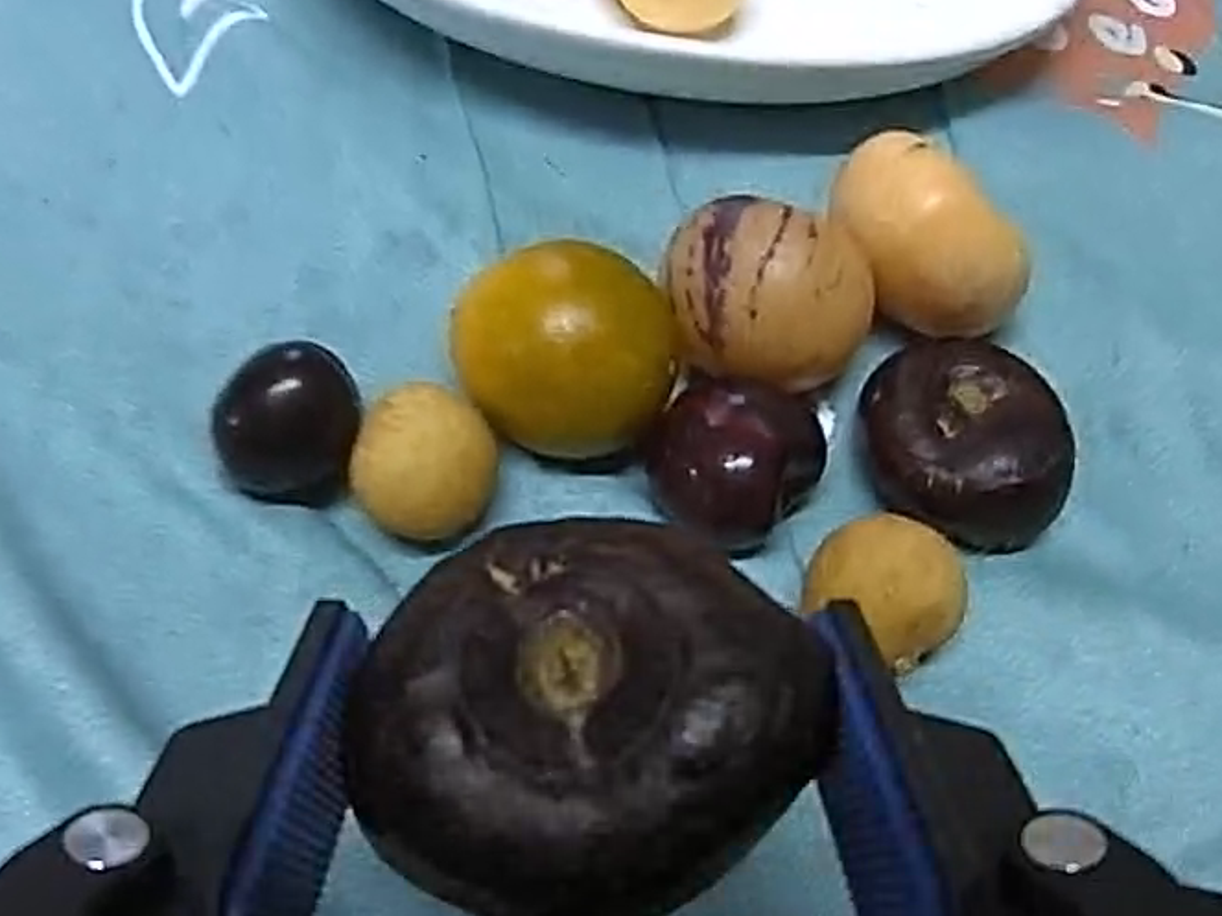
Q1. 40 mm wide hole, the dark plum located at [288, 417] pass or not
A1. yes

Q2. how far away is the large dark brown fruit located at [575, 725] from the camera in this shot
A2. 100 mm

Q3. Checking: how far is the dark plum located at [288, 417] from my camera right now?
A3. 186 mm

